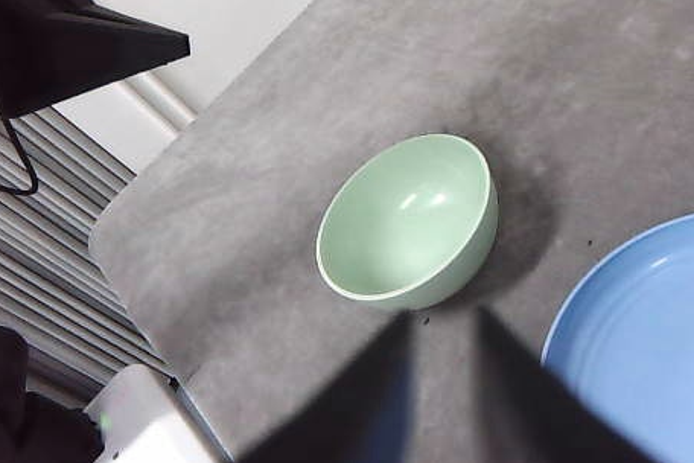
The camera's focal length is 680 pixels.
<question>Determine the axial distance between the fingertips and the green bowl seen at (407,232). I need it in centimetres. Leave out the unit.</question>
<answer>36.2</answer>
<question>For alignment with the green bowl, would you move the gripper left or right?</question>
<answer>left</answer>
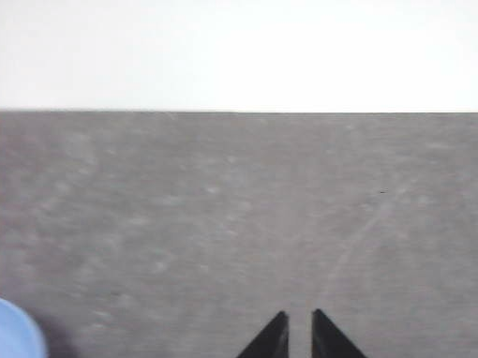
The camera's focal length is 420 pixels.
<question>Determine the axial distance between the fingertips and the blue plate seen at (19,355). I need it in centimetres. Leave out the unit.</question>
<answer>10.5</answer>
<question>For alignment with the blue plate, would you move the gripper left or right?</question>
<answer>left</answer>
